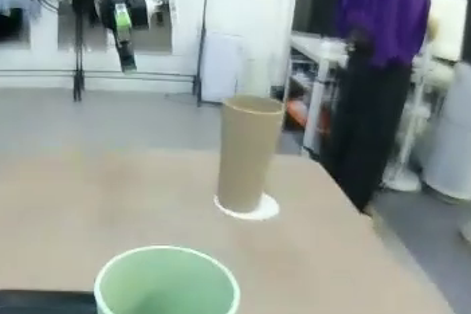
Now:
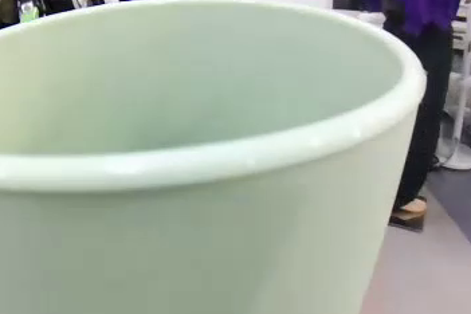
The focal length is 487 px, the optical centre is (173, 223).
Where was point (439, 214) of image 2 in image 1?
[385, 229]
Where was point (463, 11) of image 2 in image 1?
[423, 49]
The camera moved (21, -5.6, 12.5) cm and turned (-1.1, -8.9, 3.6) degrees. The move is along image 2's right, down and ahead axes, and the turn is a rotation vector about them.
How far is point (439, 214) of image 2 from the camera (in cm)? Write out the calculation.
In image 1: (385, 229)
Lens distortion: too large to triangulate
Estimated depth ≈ 207.5 cm
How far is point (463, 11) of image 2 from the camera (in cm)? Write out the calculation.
In image 1: (423, 49)
Lens distortion: too large to triangulate
Estimated depth ≈ 208.0 cm
